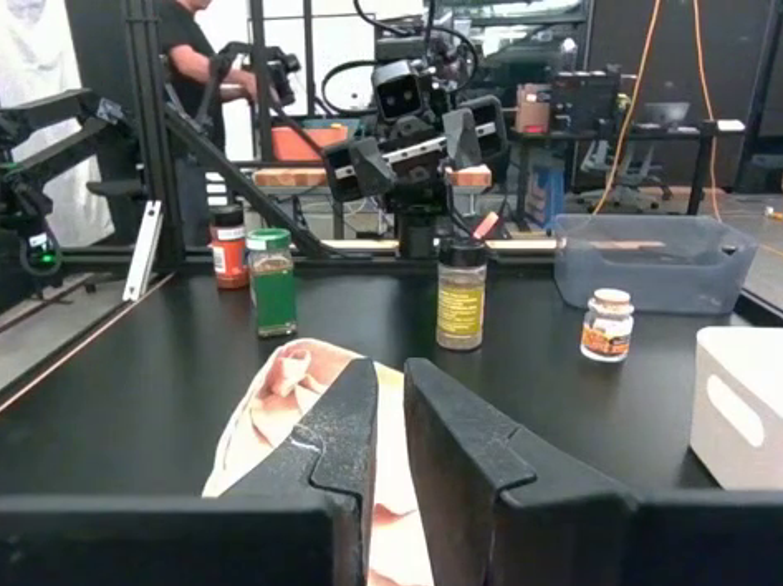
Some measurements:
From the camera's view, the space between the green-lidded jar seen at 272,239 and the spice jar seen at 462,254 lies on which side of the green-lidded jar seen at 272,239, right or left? right
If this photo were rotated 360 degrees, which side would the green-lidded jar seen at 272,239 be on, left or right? left
